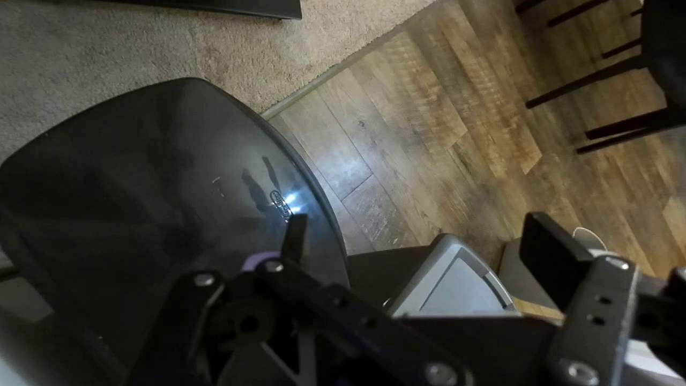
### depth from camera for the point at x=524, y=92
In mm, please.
Approximately 1661 mm

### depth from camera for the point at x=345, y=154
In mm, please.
Approximately 1244 mm

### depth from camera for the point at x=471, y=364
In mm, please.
Approximately 82 mm

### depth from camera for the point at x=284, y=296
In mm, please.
Approximately 102 mm

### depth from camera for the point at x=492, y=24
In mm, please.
Approximately 1613 mm

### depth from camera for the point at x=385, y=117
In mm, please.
Approximately 1326 mm

